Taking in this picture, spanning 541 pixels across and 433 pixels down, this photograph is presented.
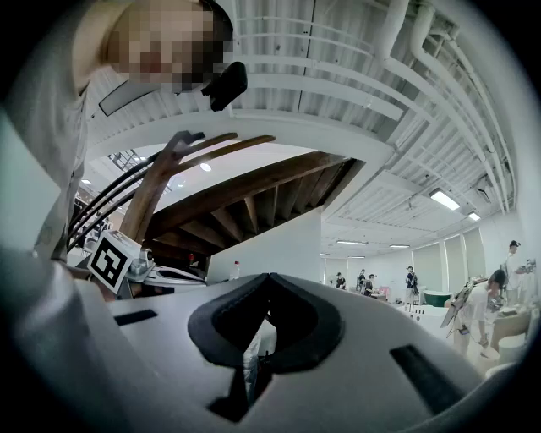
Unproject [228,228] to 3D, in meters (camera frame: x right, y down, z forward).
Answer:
(-0.479, 0.167, 1.372)

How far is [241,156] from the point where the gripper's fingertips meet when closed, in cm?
111.0

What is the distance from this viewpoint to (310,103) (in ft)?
2.969

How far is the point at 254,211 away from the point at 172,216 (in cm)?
86.6

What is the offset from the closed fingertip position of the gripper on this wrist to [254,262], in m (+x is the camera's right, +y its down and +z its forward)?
(-0.269, 0.702, 1.787)

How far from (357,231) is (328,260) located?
139.79 inches

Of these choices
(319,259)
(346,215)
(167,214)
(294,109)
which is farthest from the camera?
(346,215)

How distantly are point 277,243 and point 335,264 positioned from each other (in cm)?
592.8

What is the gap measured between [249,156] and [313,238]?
1675 mm

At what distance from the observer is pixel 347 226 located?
2881 mm

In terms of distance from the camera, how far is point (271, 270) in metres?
1.879

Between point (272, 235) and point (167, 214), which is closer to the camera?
point (167, 214)

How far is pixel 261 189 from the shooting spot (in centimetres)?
93.0

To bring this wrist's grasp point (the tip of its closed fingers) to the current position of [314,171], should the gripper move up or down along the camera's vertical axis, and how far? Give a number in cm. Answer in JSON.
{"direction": "up", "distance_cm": 41.6}

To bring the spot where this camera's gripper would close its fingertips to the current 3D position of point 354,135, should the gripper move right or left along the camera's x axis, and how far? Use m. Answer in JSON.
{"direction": "right", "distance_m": 0.707}

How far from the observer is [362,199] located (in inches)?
82.15

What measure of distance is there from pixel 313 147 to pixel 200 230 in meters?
1.348

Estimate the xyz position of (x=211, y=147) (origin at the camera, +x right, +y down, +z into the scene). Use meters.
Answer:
(-0.550, -0.605, 1.034)

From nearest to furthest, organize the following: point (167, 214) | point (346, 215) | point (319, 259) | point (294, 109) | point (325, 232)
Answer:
point (167, 214) → point (294, 109) → point (319, 259) → point (346, 215) → point (325, 232)

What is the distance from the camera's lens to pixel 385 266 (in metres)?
4.665

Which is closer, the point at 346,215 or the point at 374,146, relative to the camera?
the point at 374,146

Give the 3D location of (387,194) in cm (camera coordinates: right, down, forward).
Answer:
(202.9, -34.5, 178.6)

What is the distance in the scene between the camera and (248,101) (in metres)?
0.946

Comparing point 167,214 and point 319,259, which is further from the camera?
point 319,259

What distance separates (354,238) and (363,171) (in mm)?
3780

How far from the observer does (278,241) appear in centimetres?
202.6

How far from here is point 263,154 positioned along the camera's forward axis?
3.443 feet
